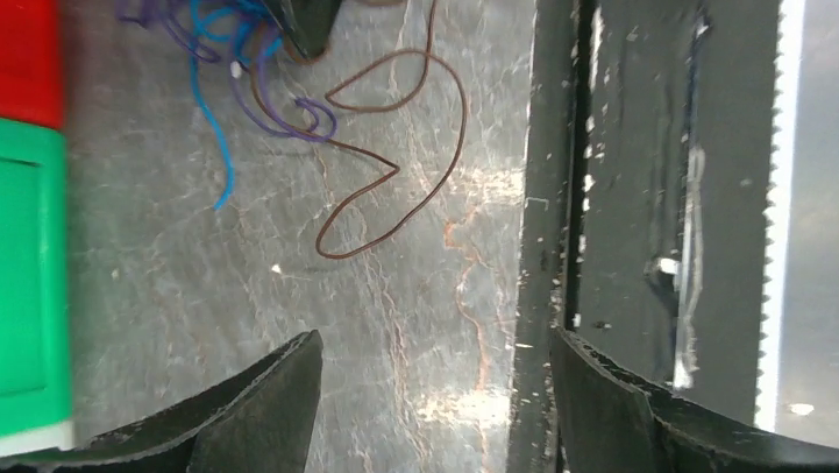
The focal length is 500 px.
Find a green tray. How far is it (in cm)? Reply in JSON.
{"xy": [5, 302], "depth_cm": 19.0}
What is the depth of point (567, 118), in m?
0.277
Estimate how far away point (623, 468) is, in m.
0.092
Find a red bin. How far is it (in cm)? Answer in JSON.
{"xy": [1, 57], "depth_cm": 18.9}
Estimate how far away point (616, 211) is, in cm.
27.6
